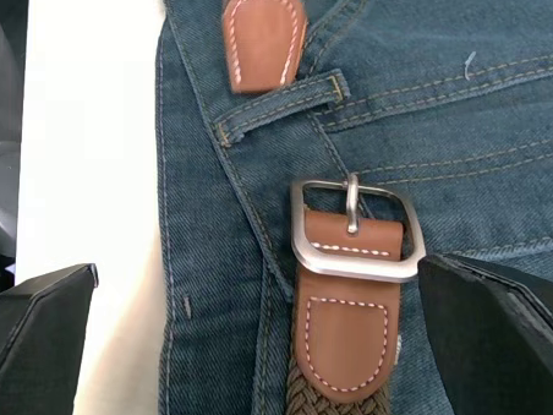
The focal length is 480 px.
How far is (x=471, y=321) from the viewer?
8.0 cm

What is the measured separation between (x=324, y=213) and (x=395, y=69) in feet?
0.22

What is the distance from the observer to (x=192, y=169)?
0.17 m

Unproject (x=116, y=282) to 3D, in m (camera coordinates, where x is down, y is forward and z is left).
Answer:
(0.026, 0.165, 0.056)

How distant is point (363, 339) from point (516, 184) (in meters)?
0.07

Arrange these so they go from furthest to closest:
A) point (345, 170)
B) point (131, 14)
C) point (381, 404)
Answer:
point (131, 14) > point (345, 170) > point (381, 404)

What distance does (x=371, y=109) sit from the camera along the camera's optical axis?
0.566 feet

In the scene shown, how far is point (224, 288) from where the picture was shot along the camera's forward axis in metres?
0.15

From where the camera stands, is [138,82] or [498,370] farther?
[138,82]

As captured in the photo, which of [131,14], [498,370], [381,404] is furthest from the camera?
[131,14]

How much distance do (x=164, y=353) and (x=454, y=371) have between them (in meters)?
0.09

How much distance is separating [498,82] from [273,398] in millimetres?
134

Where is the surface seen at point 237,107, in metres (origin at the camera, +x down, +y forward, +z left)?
(-0.035, 0.173, 0.014)

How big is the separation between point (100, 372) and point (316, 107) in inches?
4.64

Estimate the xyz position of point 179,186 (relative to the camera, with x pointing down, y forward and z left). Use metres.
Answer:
(-0.007, 0.170, 0.035)

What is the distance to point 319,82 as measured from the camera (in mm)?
169

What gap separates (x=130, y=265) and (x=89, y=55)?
0.315ft

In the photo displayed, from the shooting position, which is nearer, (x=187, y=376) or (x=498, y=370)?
(x=498, y=370)

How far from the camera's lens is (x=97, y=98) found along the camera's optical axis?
0.19 meters

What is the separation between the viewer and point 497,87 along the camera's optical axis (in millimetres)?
177

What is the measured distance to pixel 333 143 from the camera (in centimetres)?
16.9

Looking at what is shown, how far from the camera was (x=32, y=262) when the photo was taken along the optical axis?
17.0 centimetres
